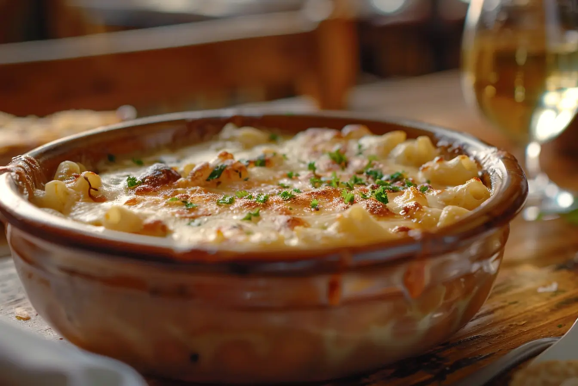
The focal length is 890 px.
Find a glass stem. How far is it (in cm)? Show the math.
Pixel: (532, 161)
Opposite edges: (532, 180), (533, 141)
Size in the image = sqrt((533 - 532)^2 + (180 - 141)^2) = 39 px
Physical size ≈ 2.8 cm
Depth = focal length * physical size / size in the image = 890 * 2.8 / 39 = 63.9 cm
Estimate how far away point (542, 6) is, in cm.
60.6
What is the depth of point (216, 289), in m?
0.368
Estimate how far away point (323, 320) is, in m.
0.376
